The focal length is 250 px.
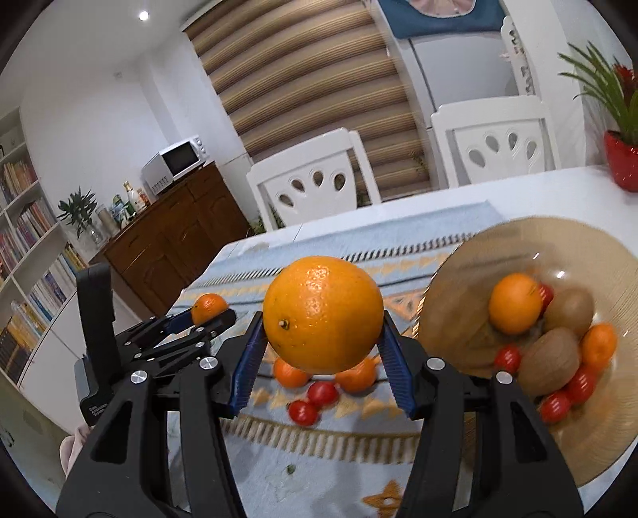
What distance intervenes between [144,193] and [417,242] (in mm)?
1834

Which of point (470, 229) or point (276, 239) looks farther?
point (276, 239)

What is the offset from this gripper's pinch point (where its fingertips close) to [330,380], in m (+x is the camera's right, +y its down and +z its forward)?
(0.012, 0.101, 0.115)

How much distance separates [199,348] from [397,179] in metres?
1.760

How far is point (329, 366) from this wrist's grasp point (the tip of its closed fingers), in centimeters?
3.7

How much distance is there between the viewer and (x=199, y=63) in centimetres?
131.8

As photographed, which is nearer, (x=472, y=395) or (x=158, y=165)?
(x=472, y=395)

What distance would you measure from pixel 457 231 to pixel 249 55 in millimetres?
1809

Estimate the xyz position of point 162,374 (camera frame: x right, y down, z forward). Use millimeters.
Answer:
(-106, 81, 128)

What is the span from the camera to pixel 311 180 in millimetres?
691

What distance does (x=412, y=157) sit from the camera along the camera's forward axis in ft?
5.060

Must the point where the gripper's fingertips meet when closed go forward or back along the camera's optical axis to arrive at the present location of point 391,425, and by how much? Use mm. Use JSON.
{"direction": "forward", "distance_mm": 49}

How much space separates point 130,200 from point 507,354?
5.995 ft

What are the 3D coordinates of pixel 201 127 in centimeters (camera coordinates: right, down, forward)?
(-95.9, -103.8, 165.1)

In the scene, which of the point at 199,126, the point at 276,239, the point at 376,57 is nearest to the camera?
the point at 276,239

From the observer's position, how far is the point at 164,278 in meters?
1.204

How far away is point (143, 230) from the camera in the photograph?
3.671ft

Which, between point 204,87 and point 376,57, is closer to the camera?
point 376,57

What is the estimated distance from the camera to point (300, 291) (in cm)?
9.4

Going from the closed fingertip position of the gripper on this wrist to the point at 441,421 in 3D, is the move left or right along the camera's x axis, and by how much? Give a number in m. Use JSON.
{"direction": "right", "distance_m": 0.031}

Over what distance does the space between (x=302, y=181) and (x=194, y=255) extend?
106.9 cm

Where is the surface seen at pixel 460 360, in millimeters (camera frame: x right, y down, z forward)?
(135, 100, 190)

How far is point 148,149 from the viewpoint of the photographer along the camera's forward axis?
1.458 metres

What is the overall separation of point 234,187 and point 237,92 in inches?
31.69

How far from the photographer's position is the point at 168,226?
1.276 meters

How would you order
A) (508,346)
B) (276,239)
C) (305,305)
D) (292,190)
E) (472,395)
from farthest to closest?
1. (292,190)
2. (276,239)
3. (508,346)
4. (305,305)
5. (472,395)

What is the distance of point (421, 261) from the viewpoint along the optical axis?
0.318m
